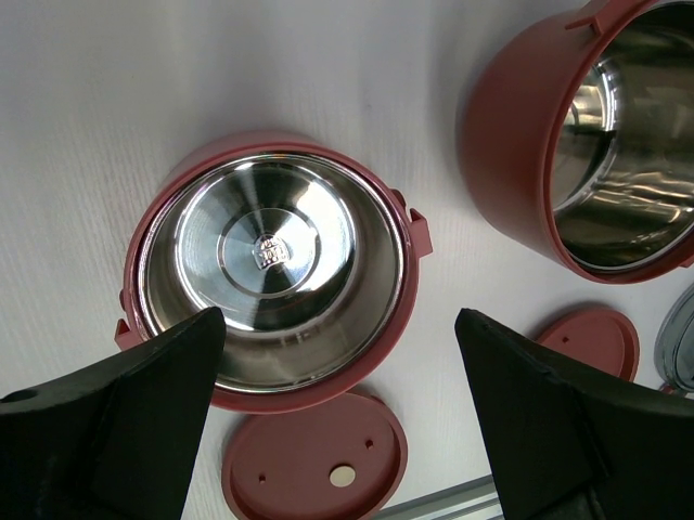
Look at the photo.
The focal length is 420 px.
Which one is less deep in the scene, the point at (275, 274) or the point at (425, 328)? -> The point at (275, 274) is nearer the lens.
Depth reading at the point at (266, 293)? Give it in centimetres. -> Depth: 27.0 centimetres.
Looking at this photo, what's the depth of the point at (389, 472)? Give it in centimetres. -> It's roughly 35.3 centimetres from the lens.
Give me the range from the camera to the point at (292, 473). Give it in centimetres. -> It's about 33.1 centimetres away.
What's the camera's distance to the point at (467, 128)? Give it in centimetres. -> 26.3 centimetres, roughly.
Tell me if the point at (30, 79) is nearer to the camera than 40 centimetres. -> yes
